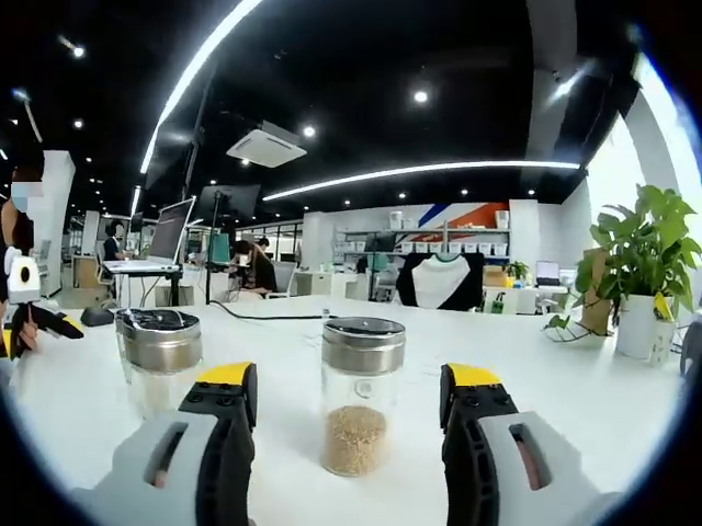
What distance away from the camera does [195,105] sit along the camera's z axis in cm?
203.2

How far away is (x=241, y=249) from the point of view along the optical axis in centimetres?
214.0

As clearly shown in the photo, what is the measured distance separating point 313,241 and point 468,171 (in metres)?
3.979

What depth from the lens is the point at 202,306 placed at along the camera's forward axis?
62.9cm

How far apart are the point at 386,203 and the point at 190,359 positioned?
19.121 feet

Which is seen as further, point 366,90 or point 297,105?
point 297,105

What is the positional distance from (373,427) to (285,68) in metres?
2.873

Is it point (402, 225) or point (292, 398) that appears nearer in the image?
point (292, 398)

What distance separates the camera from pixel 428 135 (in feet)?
9.719

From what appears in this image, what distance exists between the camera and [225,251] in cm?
166.4

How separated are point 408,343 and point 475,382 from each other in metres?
0.409

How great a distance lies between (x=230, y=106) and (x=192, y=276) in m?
2.298

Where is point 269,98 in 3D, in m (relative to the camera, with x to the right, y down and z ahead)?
(-1.013, -2.098, 2.271)

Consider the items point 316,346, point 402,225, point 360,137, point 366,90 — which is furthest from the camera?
point 402,225

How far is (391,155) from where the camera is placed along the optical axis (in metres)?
3.733

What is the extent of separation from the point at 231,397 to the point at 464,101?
315.3cm

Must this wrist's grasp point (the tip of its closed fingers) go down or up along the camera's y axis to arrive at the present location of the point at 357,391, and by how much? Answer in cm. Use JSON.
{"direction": "down", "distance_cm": 1.9}

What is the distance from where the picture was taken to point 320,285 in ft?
11.417

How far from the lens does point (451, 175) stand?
4147 millimetres

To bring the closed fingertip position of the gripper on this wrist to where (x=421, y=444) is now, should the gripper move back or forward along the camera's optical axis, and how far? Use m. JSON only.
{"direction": "forward", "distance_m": 0.026}

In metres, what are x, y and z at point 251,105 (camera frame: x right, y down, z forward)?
(-1.296, -2.098, 2.368)

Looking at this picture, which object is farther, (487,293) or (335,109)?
(335,109)

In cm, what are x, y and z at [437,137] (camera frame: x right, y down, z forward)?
(134.6, -191.6, 298.4)

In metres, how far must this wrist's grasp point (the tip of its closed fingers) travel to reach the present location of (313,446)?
0.114

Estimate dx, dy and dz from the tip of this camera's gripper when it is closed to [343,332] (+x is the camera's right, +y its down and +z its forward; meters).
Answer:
(-0.014, -0.015, 0.001)

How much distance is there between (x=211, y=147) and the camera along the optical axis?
3.137 meters

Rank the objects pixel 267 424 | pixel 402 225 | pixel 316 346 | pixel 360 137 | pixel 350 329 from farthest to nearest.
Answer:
pixel 402 225
pixel 360 137
pixel 316 346
pixel 267 424
pixel 350 329
